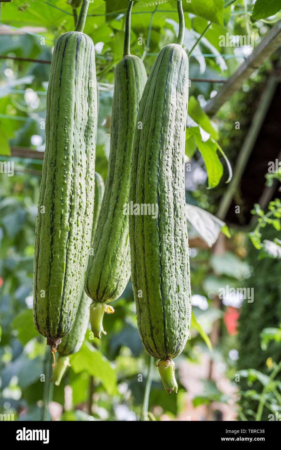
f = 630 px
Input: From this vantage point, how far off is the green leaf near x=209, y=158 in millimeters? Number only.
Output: 838
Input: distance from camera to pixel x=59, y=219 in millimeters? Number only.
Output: 602
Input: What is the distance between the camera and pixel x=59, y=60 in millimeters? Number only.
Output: 631
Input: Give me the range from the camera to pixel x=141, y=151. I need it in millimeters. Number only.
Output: 620
